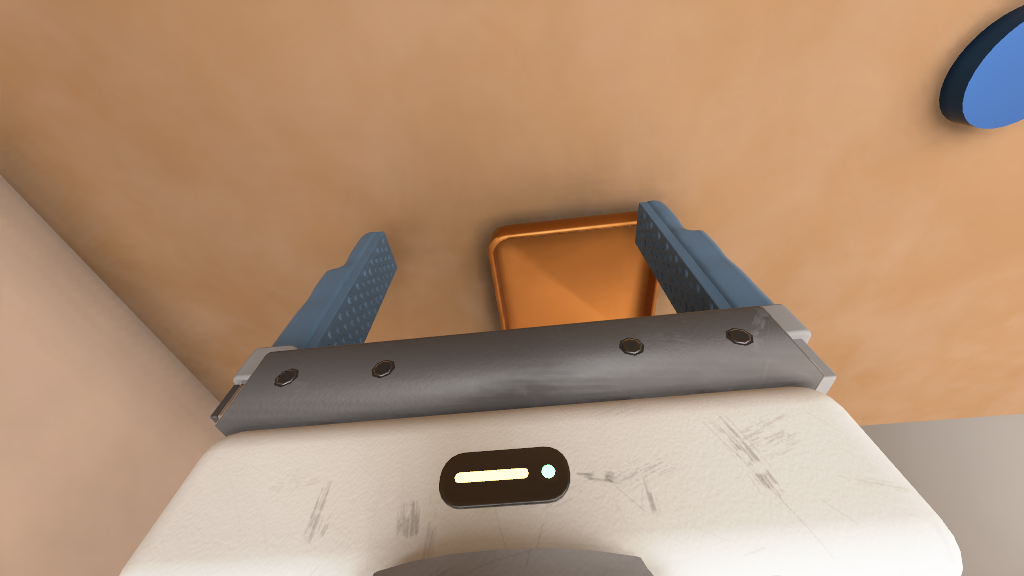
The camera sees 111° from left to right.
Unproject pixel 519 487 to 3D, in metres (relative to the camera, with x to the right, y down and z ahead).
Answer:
(0.001, 0.028, 0.051)

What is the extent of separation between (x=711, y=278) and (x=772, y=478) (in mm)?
67

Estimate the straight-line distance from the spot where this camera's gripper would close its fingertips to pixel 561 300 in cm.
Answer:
6.8

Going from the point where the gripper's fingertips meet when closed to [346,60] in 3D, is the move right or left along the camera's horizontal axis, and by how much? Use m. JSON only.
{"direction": "left", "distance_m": 0.067}

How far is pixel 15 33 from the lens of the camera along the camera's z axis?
139mm

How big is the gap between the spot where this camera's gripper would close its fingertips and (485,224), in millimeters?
32

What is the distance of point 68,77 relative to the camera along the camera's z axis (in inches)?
5.81

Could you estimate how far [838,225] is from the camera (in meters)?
0.19

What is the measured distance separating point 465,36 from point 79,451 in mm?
284

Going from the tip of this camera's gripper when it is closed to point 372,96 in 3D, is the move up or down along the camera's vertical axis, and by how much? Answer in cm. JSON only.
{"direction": "up", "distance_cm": 5.8}

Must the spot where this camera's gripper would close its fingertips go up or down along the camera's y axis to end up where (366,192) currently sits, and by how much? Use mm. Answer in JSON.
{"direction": "up", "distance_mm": 24}

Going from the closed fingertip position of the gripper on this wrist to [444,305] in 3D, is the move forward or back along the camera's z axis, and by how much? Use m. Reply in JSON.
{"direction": "forward", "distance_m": 0.059}

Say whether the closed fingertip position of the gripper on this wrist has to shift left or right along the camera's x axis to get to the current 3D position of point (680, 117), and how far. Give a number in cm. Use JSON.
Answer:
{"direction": "right", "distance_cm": 7.5}

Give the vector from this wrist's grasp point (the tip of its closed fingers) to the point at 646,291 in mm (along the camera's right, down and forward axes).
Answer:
(78, 25, 46)

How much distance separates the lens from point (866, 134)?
0.17m

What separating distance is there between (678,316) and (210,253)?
23.6 centimetres

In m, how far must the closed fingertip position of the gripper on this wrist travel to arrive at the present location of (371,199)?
0.08

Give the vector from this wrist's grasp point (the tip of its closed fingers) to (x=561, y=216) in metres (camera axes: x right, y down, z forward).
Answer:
(0.026, -0.014, 0.025)

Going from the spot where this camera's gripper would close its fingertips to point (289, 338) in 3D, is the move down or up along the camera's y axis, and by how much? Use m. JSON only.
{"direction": "down", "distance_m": 0.038}

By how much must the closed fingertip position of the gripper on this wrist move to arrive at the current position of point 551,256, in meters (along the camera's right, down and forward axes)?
(0.022, 0.006, 0.034)
